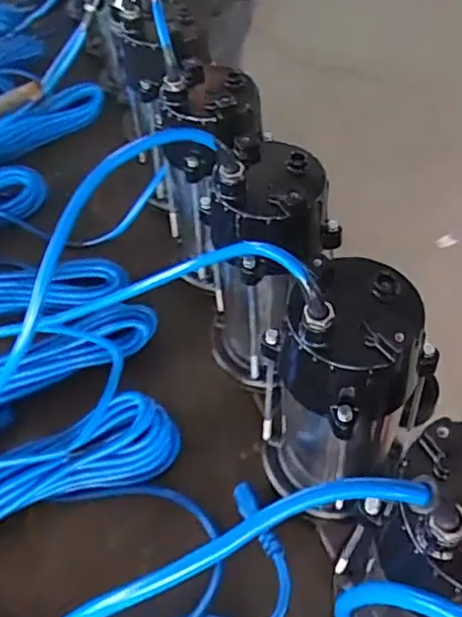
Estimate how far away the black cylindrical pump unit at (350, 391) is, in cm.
43.6
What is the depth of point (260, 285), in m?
0.467
